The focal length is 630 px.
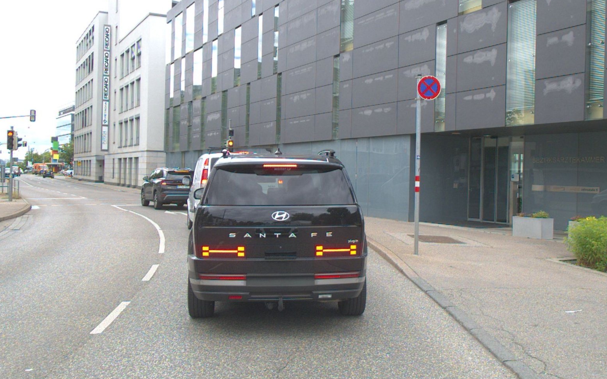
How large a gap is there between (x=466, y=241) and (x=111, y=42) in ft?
214

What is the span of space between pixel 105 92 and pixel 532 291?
227 feet

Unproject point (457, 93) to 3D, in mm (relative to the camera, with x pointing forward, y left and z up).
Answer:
(18546, -4539, 2693)

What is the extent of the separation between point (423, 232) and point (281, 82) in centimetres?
1586

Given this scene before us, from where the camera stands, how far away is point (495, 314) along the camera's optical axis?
6790 millimetres

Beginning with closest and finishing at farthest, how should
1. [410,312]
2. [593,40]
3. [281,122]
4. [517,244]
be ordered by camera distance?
[410,312] < [517,244] < [593,40] < [281,122]

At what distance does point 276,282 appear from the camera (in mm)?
6041

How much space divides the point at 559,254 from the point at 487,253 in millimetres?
1497

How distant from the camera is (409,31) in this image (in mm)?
20601

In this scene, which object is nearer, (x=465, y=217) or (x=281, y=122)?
(x=465, y=217)

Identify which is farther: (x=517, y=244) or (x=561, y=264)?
(x=517, y=244)

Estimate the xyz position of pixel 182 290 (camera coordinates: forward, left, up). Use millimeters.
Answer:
(8388, 1602, -1273)

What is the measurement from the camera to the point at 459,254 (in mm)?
11359

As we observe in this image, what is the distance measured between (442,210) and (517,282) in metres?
12.7

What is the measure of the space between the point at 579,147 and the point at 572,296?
11.7 metres

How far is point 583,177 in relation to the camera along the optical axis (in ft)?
59.8

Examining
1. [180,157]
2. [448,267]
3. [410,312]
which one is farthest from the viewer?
[180,157]

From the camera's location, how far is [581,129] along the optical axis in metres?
17.3

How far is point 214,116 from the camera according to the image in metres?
38.7

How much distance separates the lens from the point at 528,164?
19778 millimetres

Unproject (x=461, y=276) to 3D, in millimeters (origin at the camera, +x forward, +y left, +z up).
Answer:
(9187, -2282, -1196)

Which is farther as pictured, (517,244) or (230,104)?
(230,104)

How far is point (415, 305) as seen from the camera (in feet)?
24.3
